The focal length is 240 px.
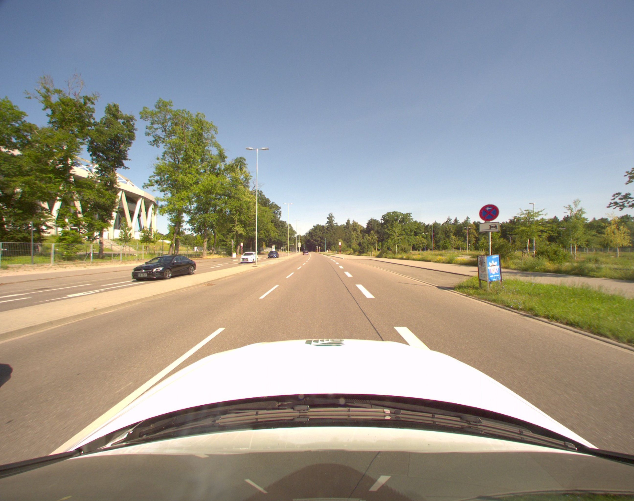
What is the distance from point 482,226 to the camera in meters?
8.41

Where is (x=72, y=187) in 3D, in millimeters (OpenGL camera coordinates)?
(-28160, 6911, -26815)

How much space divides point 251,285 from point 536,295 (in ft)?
32.5

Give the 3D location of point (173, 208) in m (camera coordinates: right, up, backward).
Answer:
(-19.21, 5.24, -30.74)

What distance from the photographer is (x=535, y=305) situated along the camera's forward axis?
17.9ft

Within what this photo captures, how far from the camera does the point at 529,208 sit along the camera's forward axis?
1669cm

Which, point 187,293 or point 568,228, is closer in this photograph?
point 187,293

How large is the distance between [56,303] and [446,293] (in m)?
11.7

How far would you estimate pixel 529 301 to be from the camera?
602 cm

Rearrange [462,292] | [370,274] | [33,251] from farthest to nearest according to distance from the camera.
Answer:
1. [33,251]
2. [370,274]
3. [462,292]

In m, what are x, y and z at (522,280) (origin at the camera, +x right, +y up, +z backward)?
(7.40, -1.14, -8.73)

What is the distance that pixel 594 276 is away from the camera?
1106 centimetres

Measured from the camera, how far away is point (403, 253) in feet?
113

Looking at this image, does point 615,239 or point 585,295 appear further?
point 615,239

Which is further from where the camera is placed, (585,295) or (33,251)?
(33,251)

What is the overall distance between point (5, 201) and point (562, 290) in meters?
51.1

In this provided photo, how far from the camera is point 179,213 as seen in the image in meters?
32.4

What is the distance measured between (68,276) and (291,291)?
1701 cm

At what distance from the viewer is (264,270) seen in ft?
59.5

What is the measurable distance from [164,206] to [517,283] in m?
36.6

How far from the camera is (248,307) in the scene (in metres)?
6.34

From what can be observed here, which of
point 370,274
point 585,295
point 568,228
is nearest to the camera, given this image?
point 585,295

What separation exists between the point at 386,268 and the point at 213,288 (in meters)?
12.3
